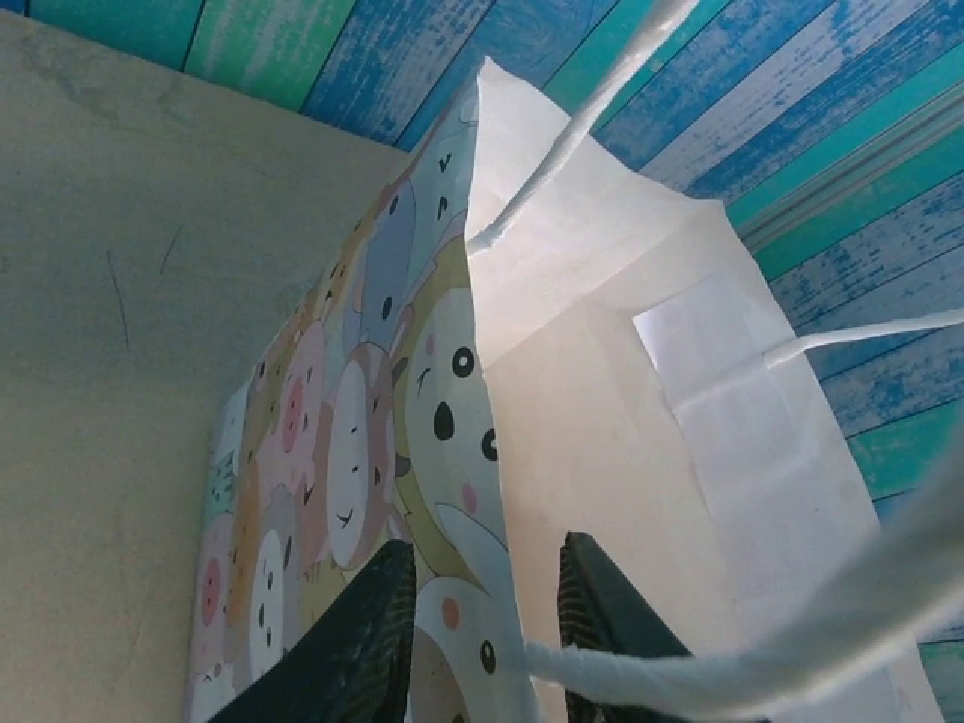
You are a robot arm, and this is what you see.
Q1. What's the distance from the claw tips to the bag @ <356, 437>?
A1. ~6.1 centimeters

